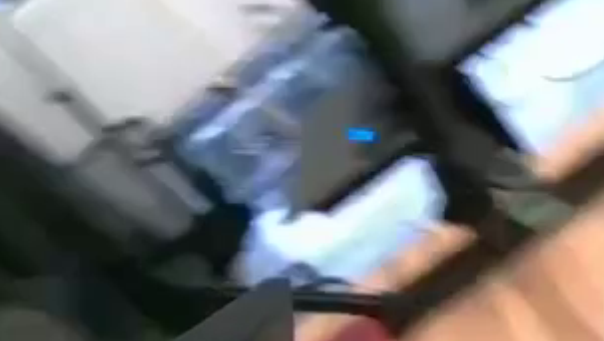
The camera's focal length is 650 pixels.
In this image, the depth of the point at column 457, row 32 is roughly 1.099m.
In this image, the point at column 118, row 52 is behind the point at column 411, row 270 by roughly 2.437m.
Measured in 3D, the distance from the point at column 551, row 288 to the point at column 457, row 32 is 0.563m.
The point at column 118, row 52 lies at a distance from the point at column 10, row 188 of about 2.748m.
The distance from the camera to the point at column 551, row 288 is 0.672m.
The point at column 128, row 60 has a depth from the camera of 3.355m.
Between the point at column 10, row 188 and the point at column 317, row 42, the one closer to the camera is the point at column 10, row 188.
